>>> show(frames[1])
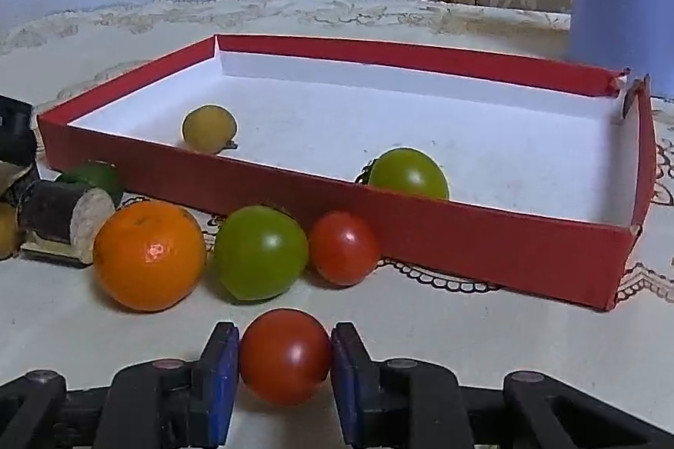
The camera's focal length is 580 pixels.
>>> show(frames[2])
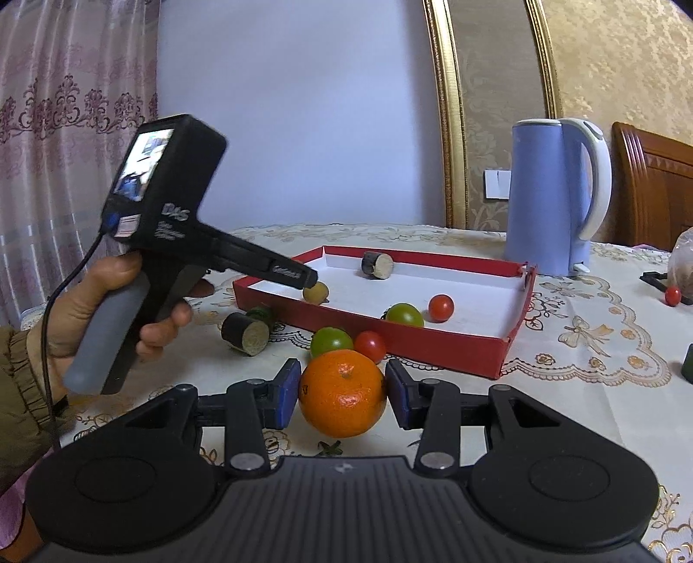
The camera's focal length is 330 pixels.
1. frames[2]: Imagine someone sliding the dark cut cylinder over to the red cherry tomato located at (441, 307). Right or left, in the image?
Right
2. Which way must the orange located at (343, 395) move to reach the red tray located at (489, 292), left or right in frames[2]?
Right
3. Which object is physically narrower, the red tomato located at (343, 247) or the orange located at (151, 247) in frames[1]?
The red tomato
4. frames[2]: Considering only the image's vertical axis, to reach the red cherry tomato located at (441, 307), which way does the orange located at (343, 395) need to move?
Up
